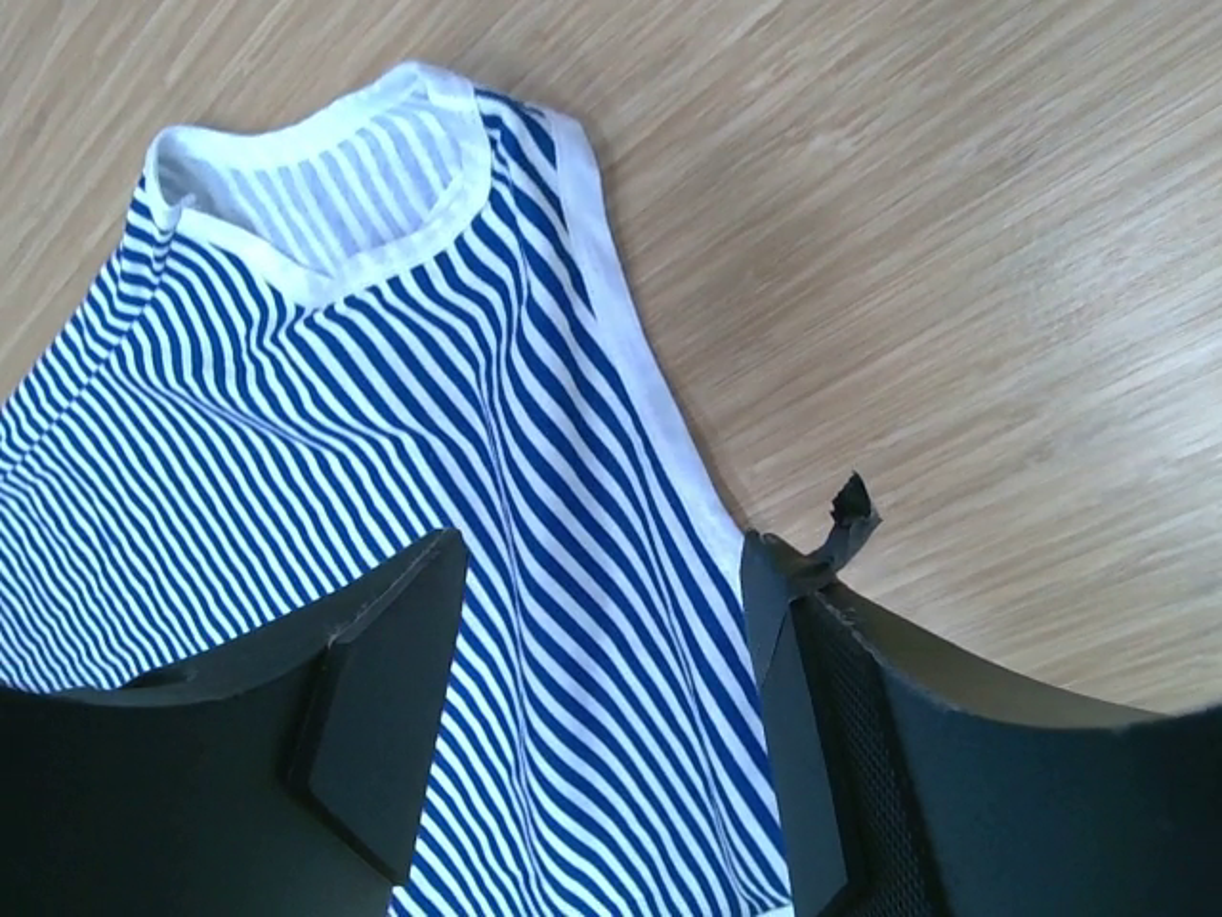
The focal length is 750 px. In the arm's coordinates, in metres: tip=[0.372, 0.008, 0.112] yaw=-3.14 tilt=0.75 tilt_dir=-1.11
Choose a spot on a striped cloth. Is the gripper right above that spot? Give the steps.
Striped cloth: pixel (354, 339)
Going straight down, the gripper lands at: (722, 453)
Error right in the picture ≈ -0.138 m
Error up in the picture ≈ 0.032 m
Picture right, in the arm's axes = (cos(yaw), sin(yaw)) = (cos(-3.14), sin(-3.14)) = (-1.000, -0.002)
Picture up, in the arm's axes = (-sin(yaw), cos(yaw)) = (0.002, -1.000)
Move = error right × picture right + error up × picture up = -0.138 × (-1.000, -0.002) + 0.032 × (0.002, -1.000) = (0.138, -0.032) m
Goal = tip + move = (0.372, 0.008) + (0.138, -0.032) = (0.510, -0.024) m
Distance to move = √(0.138² + (-0.032)²) = 0.142 m
Lined up (within 0.02 m)? 0.142 ≥ 0.02, so no
